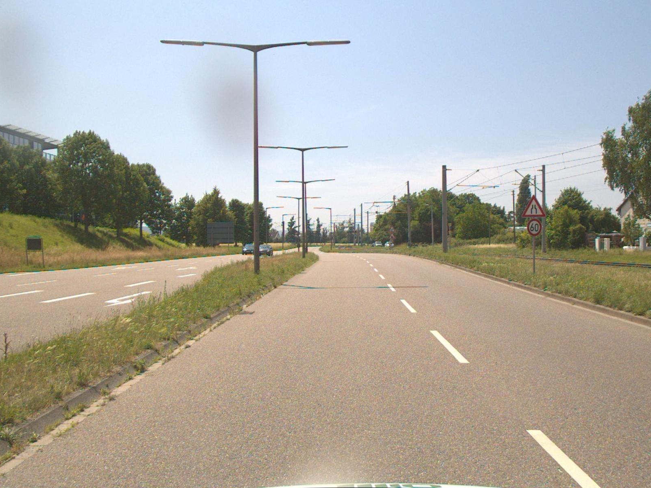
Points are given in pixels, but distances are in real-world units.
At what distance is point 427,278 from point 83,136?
55.0 meters

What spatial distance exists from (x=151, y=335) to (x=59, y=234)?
193 feet

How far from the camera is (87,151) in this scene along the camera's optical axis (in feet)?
226

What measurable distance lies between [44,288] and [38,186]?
58.9m

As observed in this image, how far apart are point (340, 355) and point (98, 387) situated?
10.5ft

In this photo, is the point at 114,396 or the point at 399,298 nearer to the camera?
the point at 114,396

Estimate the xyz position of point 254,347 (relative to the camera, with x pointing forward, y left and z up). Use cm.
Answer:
(943, 101, -140)

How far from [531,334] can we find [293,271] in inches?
823

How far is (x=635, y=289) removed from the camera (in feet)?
47.5

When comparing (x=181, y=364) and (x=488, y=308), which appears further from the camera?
(x=488, y=308)

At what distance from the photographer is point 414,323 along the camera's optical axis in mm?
11908

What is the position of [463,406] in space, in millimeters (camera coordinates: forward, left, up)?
(6001, -1272, -1428)

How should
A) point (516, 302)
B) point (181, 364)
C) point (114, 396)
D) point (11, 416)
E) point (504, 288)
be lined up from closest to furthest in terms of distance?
point (11, 416)
point (114, 396)
point (181, 364)
point (516, 302)
point (504, 288)

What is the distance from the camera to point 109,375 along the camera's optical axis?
713 cm

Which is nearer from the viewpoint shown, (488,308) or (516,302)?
(488,308)

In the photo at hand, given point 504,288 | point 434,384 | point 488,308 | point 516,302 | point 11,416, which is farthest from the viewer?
point 504,288

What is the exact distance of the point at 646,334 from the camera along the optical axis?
1039 centimetres

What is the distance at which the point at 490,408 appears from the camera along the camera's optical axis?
594 cm

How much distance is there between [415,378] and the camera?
7.29m

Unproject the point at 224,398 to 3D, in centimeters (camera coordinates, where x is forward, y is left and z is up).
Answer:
(639, 97, -142)

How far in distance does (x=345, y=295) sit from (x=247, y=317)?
504 cm

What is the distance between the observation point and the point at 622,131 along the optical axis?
53845 millimetres

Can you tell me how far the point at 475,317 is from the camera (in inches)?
505
